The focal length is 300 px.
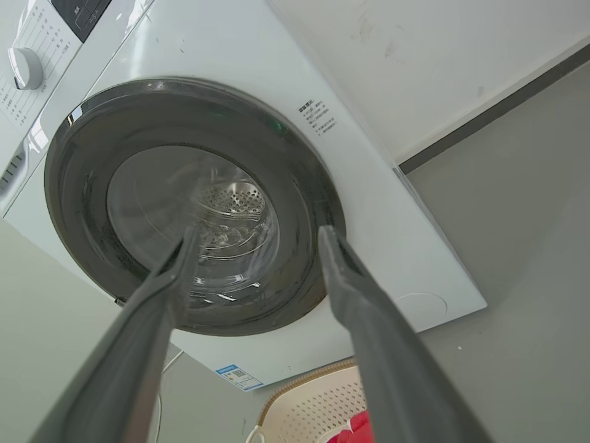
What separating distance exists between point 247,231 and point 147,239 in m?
0.20

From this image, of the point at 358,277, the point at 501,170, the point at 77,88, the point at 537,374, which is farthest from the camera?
the point at 501,170

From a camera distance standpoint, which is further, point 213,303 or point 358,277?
point 213,303

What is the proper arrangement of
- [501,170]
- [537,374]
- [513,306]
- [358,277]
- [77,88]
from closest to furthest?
[358,277]
[77,88]
[537,374]
[513,306]
[501,170]

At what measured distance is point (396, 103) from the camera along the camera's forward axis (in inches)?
37.48

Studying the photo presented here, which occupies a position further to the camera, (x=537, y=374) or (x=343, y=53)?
(x=343, y=53)

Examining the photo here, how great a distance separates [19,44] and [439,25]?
3.075 ft

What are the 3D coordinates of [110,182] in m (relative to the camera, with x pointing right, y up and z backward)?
(-0.302, 0.064, -0.460)

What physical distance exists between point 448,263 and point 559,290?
0.21 metres

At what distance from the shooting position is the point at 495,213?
76.0 cm

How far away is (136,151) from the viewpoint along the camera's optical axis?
41.2 cm

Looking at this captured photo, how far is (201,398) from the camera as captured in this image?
958 millimetres

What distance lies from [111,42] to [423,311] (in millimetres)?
659

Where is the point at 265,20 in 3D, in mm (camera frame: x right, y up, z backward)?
(-33, 223, -332)

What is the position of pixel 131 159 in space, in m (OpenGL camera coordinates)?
(-0.255, 0.096, -0.443)

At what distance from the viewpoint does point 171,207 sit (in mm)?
544

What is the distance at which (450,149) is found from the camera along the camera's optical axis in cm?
102.3

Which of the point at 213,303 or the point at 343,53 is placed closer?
the point at 213,303

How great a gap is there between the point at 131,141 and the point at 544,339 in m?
0.71

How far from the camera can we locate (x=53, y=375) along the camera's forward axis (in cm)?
88.9

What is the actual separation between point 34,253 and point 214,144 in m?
1.10

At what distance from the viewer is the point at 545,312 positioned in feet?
1.82

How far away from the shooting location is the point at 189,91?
1.095 ft
